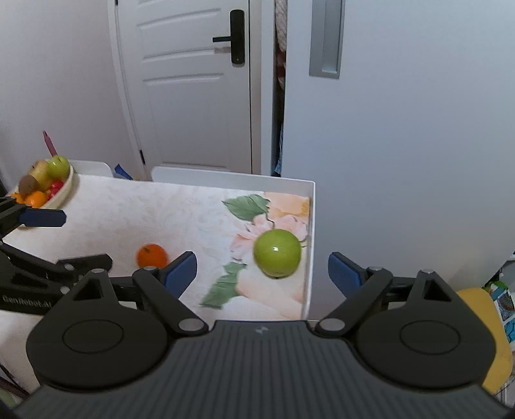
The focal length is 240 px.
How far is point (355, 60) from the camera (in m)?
0.287
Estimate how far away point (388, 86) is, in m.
0.299
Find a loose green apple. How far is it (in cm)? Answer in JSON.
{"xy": [277, 253], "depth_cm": 23.8}
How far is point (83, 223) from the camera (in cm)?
32.0
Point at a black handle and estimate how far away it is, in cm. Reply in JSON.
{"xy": [236, 38], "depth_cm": 92.8}
